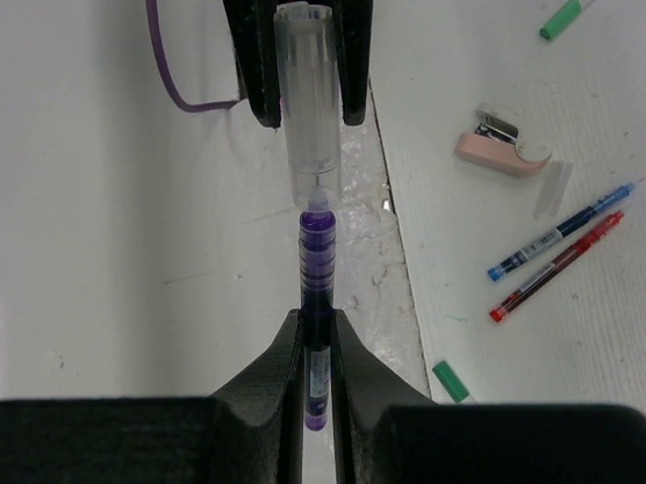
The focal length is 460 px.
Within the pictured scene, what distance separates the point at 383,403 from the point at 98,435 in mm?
53

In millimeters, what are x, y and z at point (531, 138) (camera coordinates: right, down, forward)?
(148, -74, 325)

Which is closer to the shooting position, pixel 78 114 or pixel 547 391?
pixel 547 391

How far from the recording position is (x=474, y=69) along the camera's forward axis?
373 millimetres

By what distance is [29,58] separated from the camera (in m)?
0.563

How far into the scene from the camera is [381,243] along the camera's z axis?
37.3 centimetres

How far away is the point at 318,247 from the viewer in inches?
4.44

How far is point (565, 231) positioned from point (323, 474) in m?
0.263

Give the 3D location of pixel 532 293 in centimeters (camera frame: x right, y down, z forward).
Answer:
(15.3, 3.7, 33.1)

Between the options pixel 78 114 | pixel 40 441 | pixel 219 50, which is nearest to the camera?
pixel 40 441

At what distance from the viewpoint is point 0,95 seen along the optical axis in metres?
0.571

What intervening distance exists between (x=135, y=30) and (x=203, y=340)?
35.0 centimetres

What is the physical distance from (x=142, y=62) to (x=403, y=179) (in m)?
0.321

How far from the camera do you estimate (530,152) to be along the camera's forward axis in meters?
0.324

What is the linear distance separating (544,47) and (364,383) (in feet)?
1.192

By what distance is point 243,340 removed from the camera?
1.322 ft

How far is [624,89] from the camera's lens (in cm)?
33.2

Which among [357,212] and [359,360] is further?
[357,212]

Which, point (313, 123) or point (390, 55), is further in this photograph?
point (390, 55)

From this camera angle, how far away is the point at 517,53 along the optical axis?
36.3cm

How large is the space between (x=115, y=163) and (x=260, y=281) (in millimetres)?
221

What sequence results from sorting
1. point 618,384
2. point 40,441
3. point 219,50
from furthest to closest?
point 219,50
point 618,384
point 40,441

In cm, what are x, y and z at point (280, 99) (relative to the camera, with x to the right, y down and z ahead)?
(-0.8, -2.7, 8.6)
